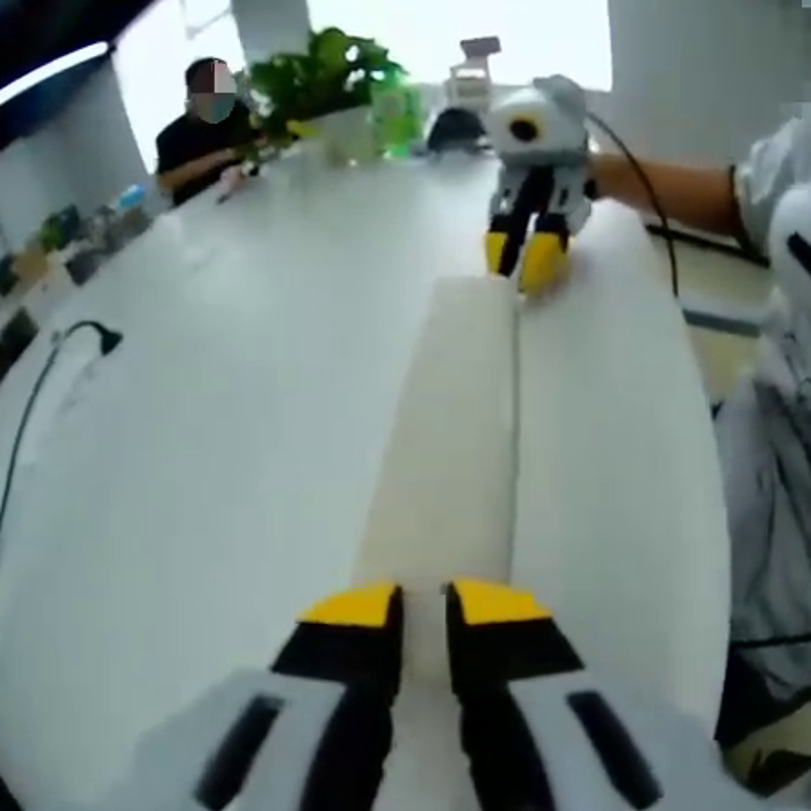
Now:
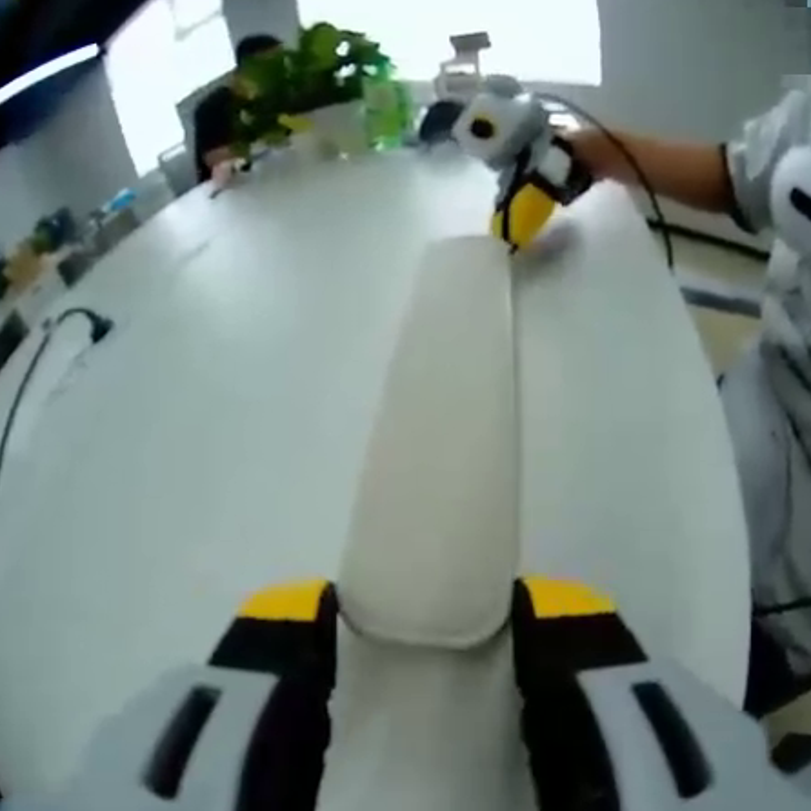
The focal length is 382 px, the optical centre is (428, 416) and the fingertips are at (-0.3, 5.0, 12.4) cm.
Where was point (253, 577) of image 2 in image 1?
[267, 592]
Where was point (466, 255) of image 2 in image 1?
[476, 293]
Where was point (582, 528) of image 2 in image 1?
[569, 559]
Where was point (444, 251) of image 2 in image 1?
[455, 288]
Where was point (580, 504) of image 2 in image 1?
[569, 537]
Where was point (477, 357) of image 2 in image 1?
[477, 397]
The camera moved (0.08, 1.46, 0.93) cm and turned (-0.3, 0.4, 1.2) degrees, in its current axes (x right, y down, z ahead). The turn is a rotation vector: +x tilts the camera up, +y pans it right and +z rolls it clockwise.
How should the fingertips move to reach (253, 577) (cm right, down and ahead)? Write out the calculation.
Match in image 1: (267, 592)
Lens distortion: too large to triangulate
Depth ≈ 14.2 cm
Right of the camera ≈ -7.6 cm
Down from the camera ≈ 6.9 cm
From the fingertips = (right, down, depth) - fingertips = (-7.6, 6.9, 14.2) - (-0.3, 5.0, 12.4) = (-7.3, 1.9, 1.8) cm
If I closed now, would that point be between the fingertips? no
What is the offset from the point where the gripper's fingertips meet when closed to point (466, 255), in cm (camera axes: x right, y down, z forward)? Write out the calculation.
Match in image 1: (476, 293)
Lens distortion: too large to triangulate
Depth ≈ 23.6 cm
Right of the camera ≈ 2.5 cm
Down from the camera ≈ -10.7 cm
From the fingertips = (right, down, depth) - fingertips = (2.5, -10.7, 23.6) - (-0.3, 5.0, 12.4) = (2.8, -15.7, 11.2) cm
If I closed now, would that point be between the fingertips? no
